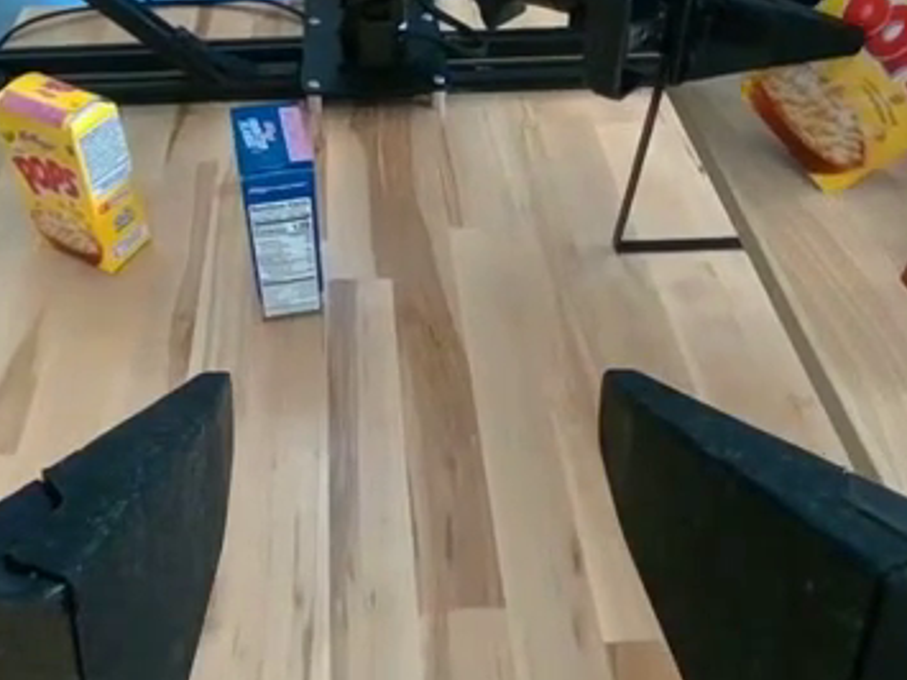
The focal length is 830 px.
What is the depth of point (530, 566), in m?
0.426
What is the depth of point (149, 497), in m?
0.074
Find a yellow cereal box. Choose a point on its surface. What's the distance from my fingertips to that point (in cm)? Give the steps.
Where the fingertips would meet: at (427, 402), depth ≈ 10.9 cm
Yellow cereal box: at (57, 121), depth ≈ 50.3 cm
Forward = object depth - fingertip depth = 50.3 - 10.9 = 39.4 cm
Right of the fingertips ≈ -18.7 cm
Down from the fingertips ≈ -10.3 cm
Straight-line distance = sqrt(forward^2 + right^2 + down^2) = sqrt(39.4^2 + (-18.7)^2 + (-10.3)^2) = 44.8 cm
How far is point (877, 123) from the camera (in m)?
0.370
